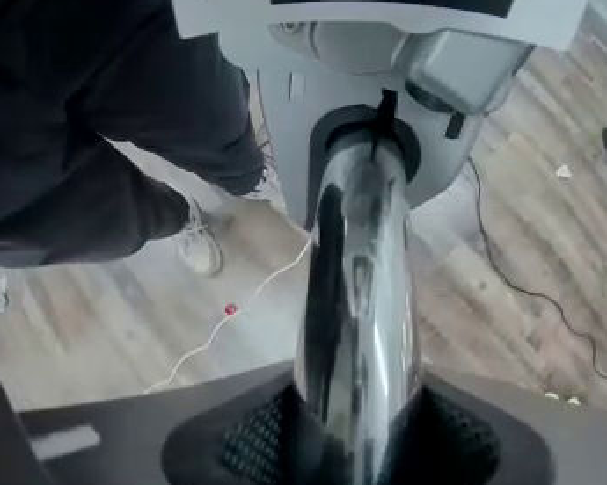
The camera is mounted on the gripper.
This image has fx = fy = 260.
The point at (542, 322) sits 29.7 inches from the camera.
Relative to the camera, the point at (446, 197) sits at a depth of 33.1 inches.
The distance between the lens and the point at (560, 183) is 31.5 inches.
